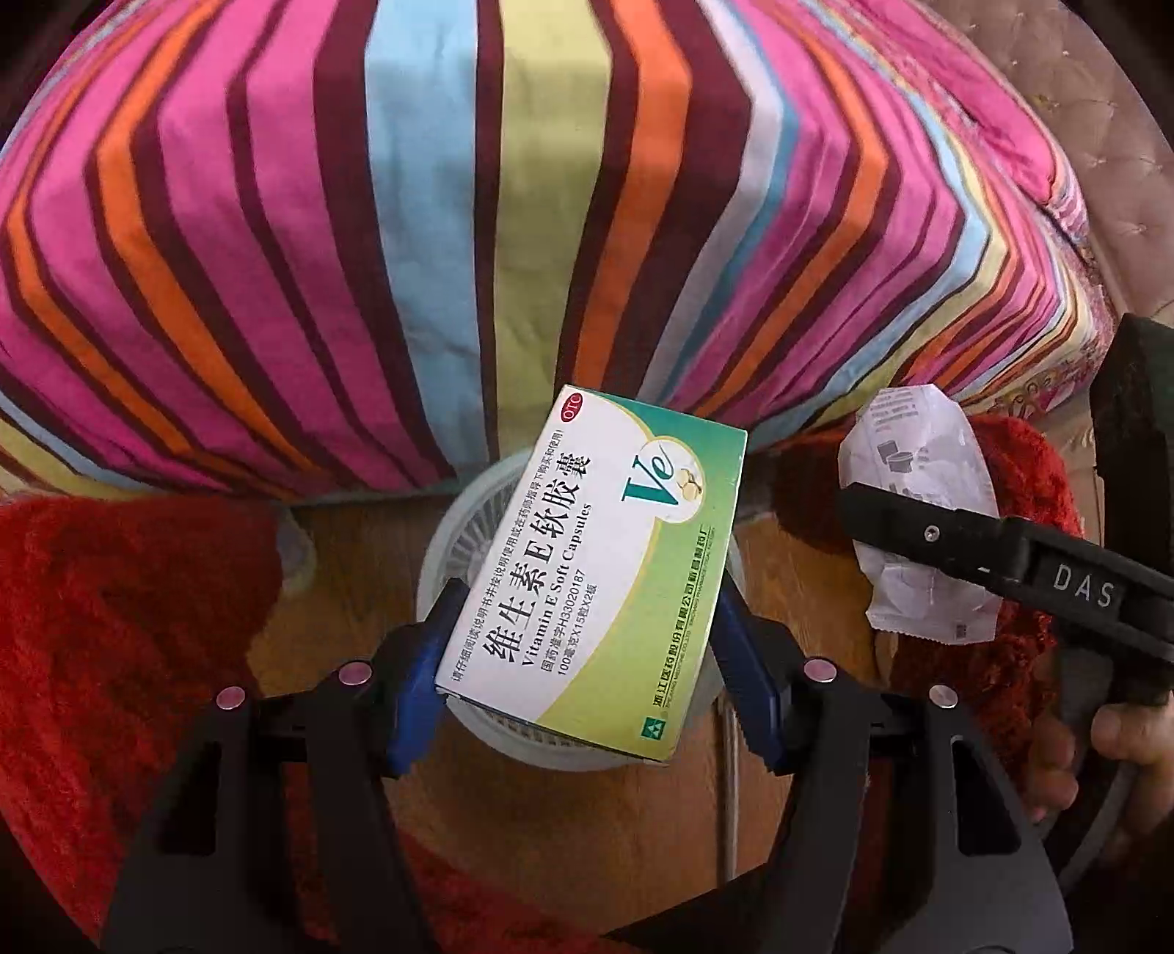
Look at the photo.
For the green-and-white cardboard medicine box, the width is two inches.
